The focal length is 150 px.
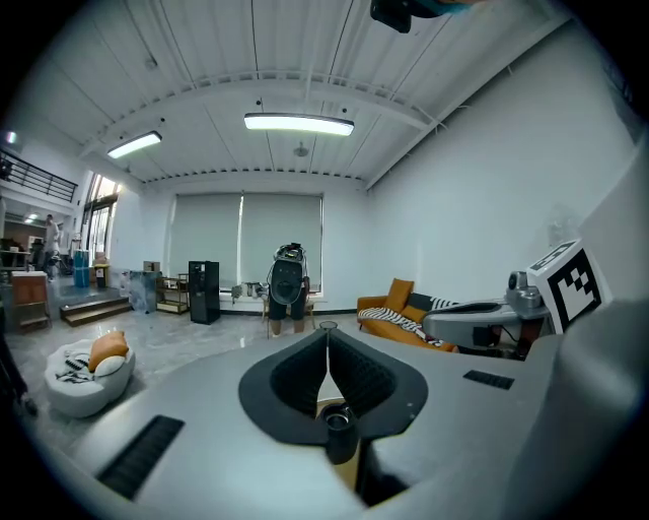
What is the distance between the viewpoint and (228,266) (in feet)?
9.613

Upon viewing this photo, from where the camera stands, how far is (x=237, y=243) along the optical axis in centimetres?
298.5

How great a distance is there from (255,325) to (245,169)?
9.961 feet

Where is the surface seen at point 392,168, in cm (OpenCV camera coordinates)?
(125.1, -162.5, 246.7)

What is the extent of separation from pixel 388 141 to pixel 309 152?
1.336m

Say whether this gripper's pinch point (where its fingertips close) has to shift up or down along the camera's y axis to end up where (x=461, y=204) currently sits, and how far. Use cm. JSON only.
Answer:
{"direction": "up", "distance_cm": 60.7}

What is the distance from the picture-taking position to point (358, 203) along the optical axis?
336.5 cm

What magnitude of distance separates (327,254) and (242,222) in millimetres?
1936

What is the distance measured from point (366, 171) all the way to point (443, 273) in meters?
2.476

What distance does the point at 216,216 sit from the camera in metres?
2.902

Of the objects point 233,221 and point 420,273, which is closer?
point 420,273

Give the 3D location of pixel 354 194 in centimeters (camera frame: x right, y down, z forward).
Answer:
(67.7, -142.4, 336.4)

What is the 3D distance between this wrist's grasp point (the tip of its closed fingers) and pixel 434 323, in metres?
0.120

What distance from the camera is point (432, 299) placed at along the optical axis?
163.5cm

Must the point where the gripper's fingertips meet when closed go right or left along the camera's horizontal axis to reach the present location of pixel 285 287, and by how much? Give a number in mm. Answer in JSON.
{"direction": "left", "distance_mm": 412}

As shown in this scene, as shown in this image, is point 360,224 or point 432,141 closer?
point 432,141

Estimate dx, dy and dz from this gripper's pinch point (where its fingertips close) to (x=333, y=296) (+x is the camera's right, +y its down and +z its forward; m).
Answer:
(0.161, 0.787, 3.051)

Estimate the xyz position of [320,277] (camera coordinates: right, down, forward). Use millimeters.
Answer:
(-89, 465, 3264)

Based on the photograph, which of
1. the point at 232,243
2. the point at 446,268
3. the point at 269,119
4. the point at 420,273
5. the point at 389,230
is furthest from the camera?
the point at 232,243

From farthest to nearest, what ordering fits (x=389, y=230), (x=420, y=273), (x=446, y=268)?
(x=389, y=230) → (x=420, y=273) → (x=446, y=268)

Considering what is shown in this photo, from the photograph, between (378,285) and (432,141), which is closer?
(432,141)

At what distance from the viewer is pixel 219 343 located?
5.286 ft

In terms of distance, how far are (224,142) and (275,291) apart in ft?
8.096

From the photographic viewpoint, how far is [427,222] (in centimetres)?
180.1

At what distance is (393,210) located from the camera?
8.275ft

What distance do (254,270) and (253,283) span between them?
314 mm

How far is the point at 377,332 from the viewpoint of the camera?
5.444 ft
